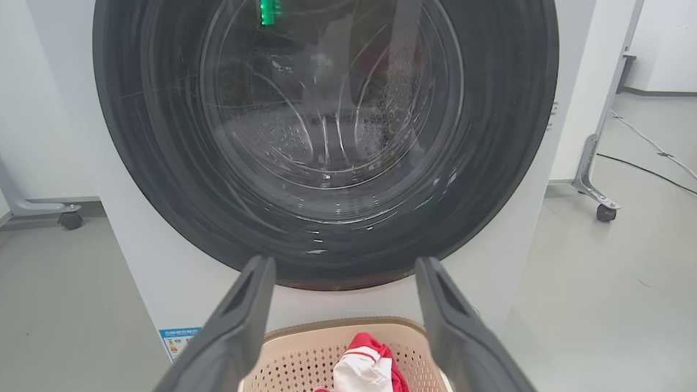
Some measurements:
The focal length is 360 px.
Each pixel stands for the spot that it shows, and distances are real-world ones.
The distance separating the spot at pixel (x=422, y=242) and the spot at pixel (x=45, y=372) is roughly 71 cm.
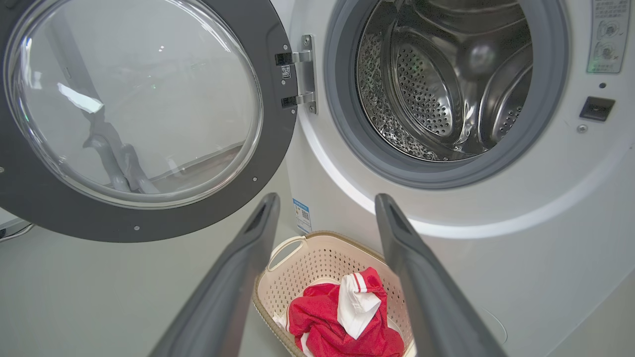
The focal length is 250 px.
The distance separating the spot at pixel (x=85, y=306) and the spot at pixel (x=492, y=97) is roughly 110 cm.
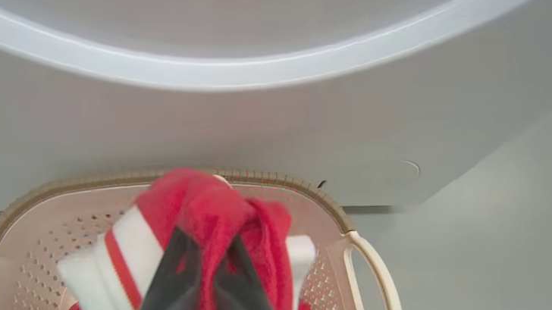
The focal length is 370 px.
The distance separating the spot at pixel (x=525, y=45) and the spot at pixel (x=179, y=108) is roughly 23 cm.
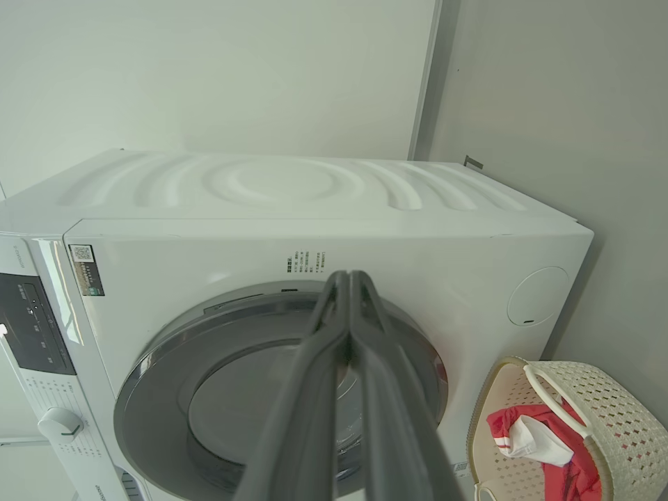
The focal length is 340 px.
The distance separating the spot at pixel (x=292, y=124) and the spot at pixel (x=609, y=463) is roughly 77 cm.
